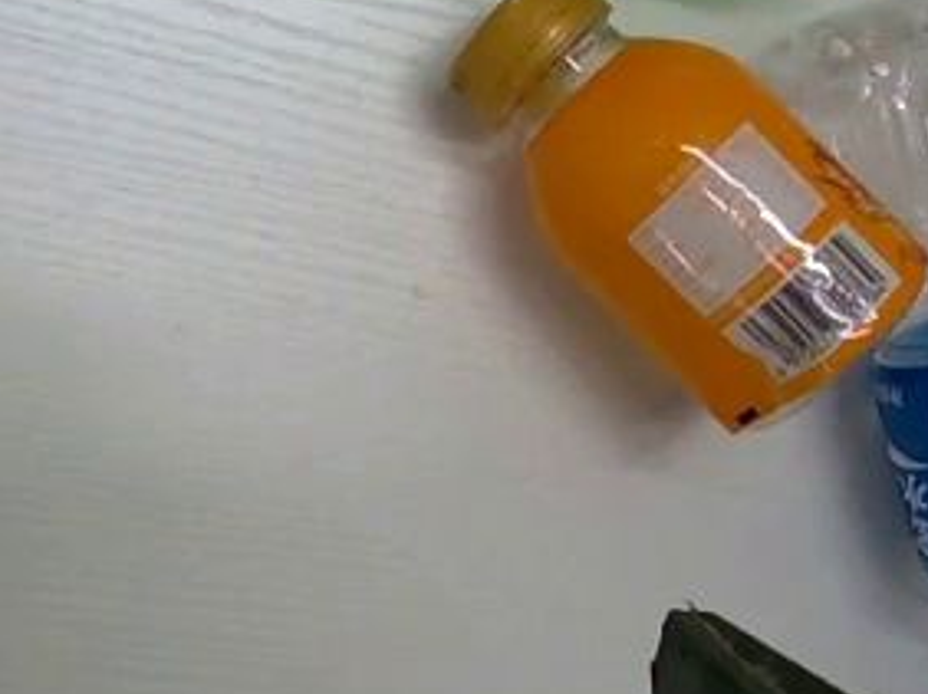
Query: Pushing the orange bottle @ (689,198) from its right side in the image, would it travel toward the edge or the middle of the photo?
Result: The middle
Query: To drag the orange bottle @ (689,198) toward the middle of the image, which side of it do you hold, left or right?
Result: Left
